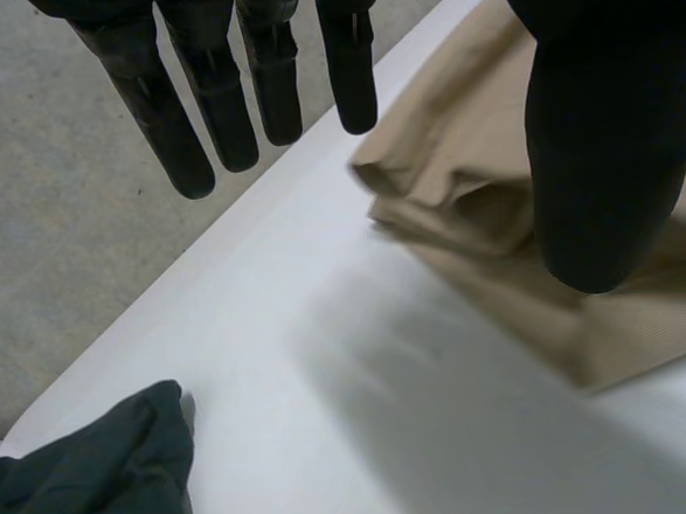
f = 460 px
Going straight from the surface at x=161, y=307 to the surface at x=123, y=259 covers 14.3 centimetres.
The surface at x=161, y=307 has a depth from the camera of 53.3 centimetres.
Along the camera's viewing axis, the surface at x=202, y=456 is 26.9 centimetres out.
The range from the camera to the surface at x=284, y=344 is 29.8 centimetres.
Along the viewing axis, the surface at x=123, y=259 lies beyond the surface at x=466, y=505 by 47.4 centimetres.
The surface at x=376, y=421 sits 20.3 centimetres from the camera.
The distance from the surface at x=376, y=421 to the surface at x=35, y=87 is 58.2 centimetres.
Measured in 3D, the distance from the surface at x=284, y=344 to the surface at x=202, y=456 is 8.0 centimetres.
